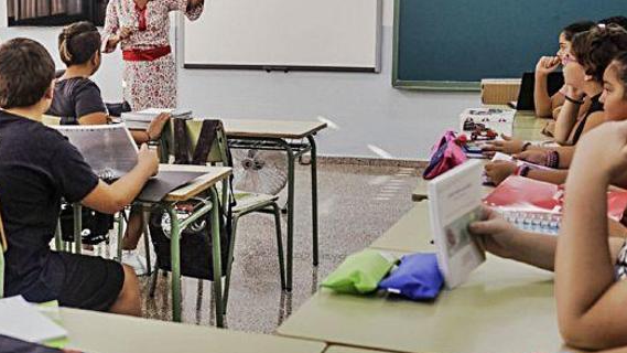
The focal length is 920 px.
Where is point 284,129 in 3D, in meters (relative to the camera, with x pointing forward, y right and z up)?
(4.60, -0.14, 0.24)

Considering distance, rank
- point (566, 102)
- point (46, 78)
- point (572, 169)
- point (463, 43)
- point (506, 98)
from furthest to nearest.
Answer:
1. point (463, 43)
2. point (506, 98)
3. point (566, 102)
4. point (46, 78)
5. point (572, 169)

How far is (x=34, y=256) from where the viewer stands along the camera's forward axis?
105 inches

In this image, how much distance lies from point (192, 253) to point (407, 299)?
232cm

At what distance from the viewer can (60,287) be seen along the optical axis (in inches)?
107

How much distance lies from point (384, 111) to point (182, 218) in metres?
4.29

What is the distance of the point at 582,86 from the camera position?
3.90 meters

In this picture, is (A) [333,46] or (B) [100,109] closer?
(B) [100,109]

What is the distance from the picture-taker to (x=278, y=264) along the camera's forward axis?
4845 mm

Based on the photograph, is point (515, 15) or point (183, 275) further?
point (515, 15)

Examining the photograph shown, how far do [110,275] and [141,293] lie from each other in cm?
141

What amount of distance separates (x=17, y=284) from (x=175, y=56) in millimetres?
5622

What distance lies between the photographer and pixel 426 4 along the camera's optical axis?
24.2 feet

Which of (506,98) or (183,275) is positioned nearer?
(183,275)

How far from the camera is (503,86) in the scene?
20.2 ft

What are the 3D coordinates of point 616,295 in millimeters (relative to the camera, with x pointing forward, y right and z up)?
(1452, 475, -186)

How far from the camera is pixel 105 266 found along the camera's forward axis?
2884mm

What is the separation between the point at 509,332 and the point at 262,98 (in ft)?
20.9

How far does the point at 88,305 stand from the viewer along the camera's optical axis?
2779 mm

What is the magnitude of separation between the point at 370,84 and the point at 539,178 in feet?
15.7

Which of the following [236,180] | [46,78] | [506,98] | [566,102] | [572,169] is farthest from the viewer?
[506,98]

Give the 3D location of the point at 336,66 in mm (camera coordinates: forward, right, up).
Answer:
(7662, 192, 915)

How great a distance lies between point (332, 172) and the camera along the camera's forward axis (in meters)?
7.53
